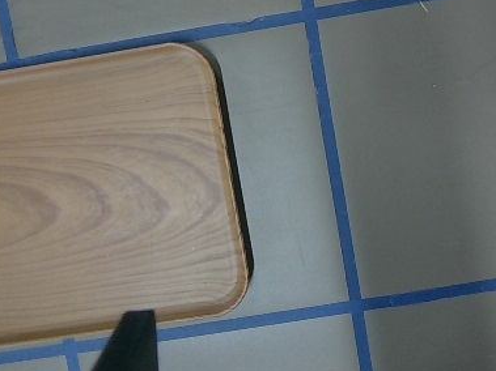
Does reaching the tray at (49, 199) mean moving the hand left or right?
Left.

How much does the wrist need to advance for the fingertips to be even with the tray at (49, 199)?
Around 332 mm.

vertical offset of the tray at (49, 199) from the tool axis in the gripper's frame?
57 mm down.

